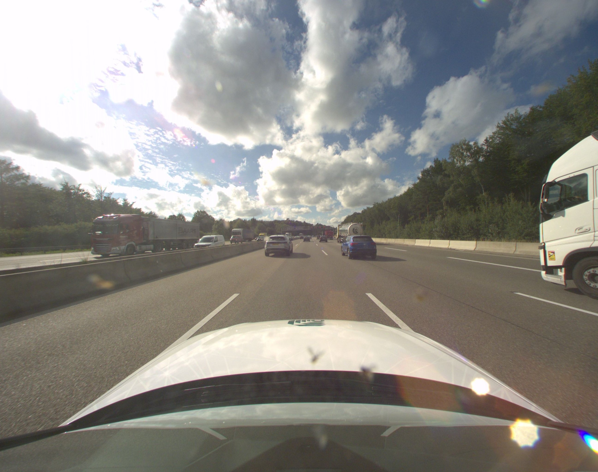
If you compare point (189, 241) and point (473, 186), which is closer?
point (189, 241)

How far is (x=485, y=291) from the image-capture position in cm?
582

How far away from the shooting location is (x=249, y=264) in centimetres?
1256

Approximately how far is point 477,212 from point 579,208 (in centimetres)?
4752

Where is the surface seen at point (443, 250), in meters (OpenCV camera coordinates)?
(12.41, 1.41, 19.78)

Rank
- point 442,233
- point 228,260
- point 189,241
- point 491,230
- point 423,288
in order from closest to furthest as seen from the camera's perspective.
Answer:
point 423,288, point 228,260, point 189,241, point 491,230, point 442,233

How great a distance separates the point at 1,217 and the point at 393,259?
62.8 metres

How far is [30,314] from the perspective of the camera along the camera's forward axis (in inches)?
179

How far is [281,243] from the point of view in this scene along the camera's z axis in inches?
602

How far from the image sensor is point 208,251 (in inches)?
570

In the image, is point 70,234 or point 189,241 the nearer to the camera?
point 189,241

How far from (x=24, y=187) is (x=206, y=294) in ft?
235

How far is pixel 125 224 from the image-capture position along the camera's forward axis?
20045mm

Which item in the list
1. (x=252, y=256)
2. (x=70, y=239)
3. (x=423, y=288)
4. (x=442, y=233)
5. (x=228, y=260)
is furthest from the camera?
(x=442, y=233)

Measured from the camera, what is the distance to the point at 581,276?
5.29 meters

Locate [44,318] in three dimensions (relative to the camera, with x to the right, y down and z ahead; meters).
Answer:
(-5.01, 1.60, 4.34)

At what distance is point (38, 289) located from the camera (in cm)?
527

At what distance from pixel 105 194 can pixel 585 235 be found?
269ft

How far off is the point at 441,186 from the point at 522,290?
61.8 metres

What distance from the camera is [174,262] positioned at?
10.7 metres

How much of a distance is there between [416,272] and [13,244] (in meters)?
41.8

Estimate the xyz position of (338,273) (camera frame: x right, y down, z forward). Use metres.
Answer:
(1.43, 1.54, 8.99)

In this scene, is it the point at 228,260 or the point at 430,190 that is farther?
the point at 430,190
